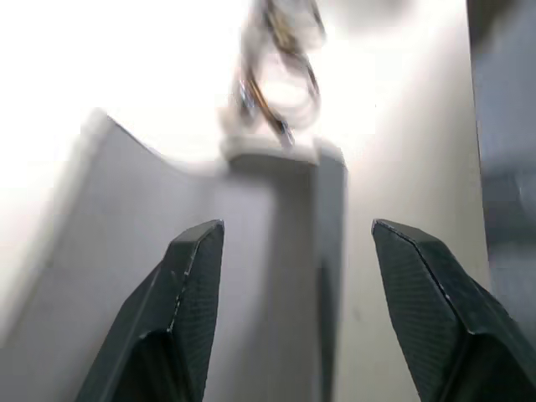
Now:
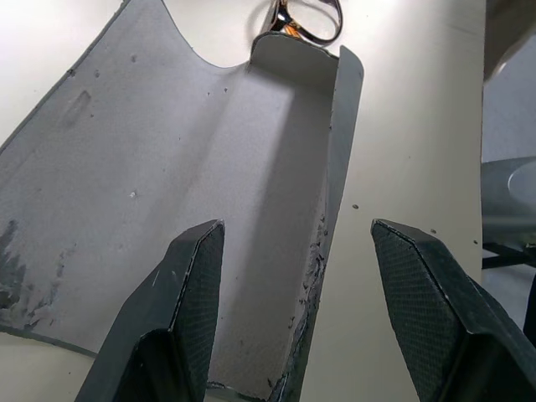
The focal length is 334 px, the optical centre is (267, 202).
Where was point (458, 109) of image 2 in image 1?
[453, 172]
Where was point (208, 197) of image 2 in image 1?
hidden
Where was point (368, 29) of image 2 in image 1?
[344, 89]
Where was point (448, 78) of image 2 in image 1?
[438, 134]
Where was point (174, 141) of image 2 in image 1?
hidden
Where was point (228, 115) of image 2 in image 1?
hidden
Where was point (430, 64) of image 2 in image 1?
[417, 120]
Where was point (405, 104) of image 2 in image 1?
[395, 178]
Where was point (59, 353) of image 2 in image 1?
out of view
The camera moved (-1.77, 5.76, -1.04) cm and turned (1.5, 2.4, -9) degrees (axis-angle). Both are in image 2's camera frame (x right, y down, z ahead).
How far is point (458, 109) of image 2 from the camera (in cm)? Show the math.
Same point in image 1: (453, 172)
Lens distortion: small
Corrected for the turn = (453, 172) rotated by (-1.5, -2.4, 9) degrees = (437, 209)
Disparity in y = 209 − 109 = 100 px
Pixels from centre = 209 − 202 = 7 px
Depth = (focal length × move down − pixels from centre × move ahead) / disparity = (334 × 5.76 − 7 × (-1.04)) / 100 = (1923.84 − (-7.28)) / 100 = 1931.12 / 100 = 19.3 cm
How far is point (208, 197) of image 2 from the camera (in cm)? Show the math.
Same point in image 1: hidden, so can't triangulate
Estimated depth ≈ 14.6 cm
